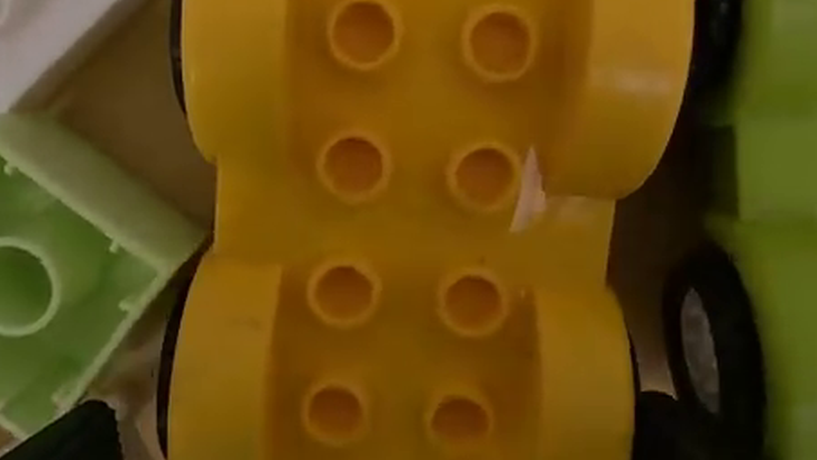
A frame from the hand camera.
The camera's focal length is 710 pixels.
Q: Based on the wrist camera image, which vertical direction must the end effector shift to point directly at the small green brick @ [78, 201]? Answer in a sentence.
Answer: From the wrist cam's viewpoint, getting the tool on the small green brick @ [78, 201] means going up.
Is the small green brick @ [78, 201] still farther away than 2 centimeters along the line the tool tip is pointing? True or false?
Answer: false
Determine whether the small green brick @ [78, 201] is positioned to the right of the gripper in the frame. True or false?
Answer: false
